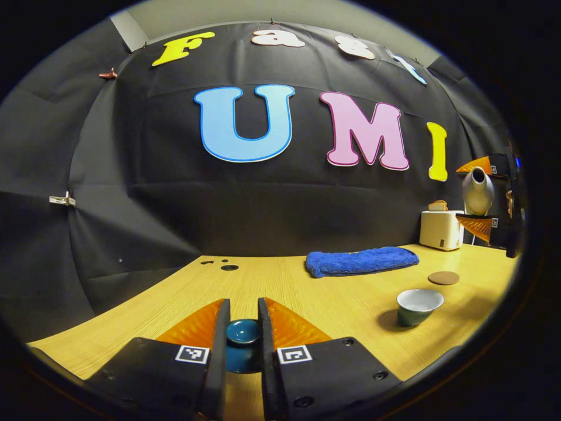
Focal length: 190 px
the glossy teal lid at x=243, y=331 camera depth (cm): 9.4
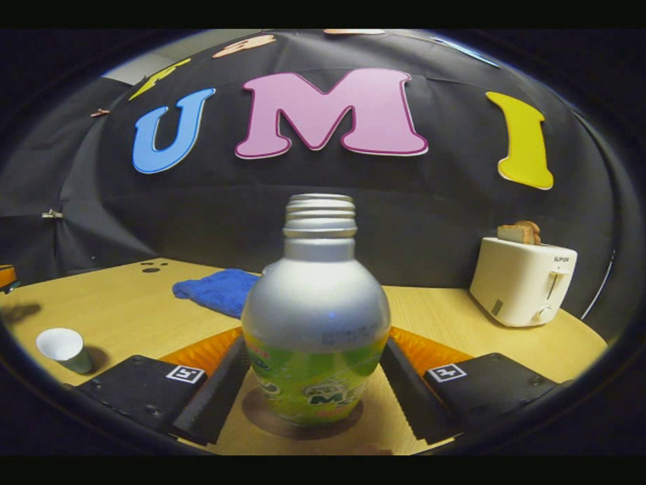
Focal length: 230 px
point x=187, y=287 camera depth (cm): 34.6
